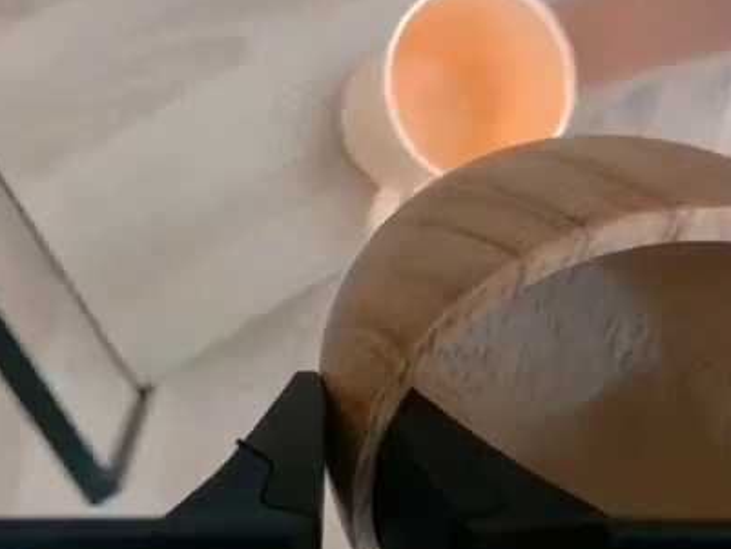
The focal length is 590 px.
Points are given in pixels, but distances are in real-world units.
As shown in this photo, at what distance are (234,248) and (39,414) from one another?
163 millimetres

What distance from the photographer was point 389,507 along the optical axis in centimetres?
8.2

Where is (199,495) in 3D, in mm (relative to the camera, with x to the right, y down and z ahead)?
(-17, 23, 59)

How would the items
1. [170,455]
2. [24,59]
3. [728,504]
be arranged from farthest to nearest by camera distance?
1. [170,455]
2. [24,59]
3. [728,504]

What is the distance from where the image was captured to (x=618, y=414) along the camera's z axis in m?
0.148

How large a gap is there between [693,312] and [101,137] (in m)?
0.274

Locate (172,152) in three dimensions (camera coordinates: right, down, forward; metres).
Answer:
(-0.104, -0.065, 0.307)

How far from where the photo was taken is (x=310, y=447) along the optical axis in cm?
7.2

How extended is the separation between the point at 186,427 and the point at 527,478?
0.327 meters

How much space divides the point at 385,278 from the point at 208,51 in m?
0.258

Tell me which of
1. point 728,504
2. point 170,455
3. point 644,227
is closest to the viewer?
point 644,227

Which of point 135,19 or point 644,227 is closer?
point 644,227

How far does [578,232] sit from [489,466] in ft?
0.103

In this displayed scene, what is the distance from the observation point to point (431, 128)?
1.092ft

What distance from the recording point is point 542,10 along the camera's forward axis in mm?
265

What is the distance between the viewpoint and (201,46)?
12.18 inches

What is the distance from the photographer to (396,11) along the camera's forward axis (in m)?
0.340

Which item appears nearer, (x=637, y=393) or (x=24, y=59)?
(x=637, y=393)

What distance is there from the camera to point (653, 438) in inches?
5.67

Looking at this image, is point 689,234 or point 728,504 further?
point 728,504

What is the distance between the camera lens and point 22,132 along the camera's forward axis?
0.284m

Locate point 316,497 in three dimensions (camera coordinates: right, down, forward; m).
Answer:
(-0.005, 0.023, 0.060)

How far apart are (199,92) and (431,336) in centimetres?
27.0
